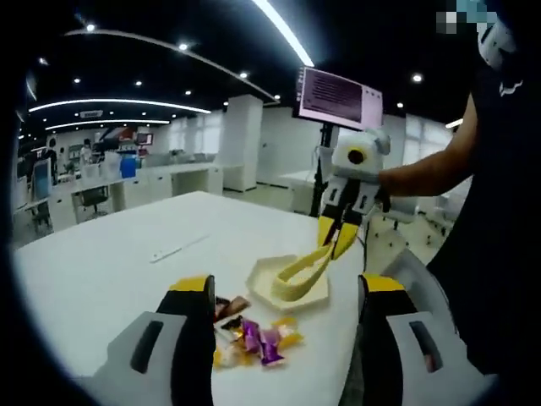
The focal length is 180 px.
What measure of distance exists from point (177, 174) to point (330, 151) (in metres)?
3.27

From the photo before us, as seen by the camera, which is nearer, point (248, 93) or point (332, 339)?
point (332, 339)

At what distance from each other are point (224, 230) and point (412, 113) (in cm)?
516.6

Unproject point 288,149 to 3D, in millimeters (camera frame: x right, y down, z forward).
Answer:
(136, -1446, 4888)

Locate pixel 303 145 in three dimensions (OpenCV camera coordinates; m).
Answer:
(0.526, -1.525, 4.723)

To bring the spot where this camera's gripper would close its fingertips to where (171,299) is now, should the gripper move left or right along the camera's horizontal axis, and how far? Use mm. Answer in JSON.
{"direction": "left", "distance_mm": 55}

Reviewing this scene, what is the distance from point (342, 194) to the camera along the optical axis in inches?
9.88

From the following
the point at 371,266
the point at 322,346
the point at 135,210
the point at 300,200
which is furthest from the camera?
the point at 300,200

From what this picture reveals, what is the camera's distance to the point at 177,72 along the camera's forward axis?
2.62m

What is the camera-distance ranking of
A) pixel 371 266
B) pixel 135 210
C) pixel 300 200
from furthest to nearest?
pixel 300 200, pixel 371 266, pixel 135 210

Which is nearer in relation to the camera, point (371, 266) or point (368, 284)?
point (368, 284)

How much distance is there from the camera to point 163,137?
562.3cm

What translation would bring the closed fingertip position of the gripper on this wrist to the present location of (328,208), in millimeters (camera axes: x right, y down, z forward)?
(63, -40, 114)

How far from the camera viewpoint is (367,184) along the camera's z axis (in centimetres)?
24.8

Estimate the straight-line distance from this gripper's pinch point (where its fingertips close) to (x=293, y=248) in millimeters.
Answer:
527

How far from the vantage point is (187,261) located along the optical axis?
1.541 ft

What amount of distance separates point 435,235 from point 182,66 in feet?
19.93

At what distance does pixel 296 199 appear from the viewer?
8.563ft

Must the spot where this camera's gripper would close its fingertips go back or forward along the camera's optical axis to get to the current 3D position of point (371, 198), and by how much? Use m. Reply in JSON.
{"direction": "forward", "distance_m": 0.108}

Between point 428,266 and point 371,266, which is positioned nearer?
point 428,266

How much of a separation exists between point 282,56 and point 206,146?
12.884 feet

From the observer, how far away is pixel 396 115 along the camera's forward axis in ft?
12.04

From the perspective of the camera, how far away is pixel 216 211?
2.999 ft

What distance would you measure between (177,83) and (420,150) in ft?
21.07

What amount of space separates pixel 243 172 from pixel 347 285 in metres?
4.19

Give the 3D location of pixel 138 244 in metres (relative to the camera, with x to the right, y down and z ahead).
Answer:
(-0.534, 0.161, 0.479)

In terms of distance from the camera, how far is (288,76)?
3201mm
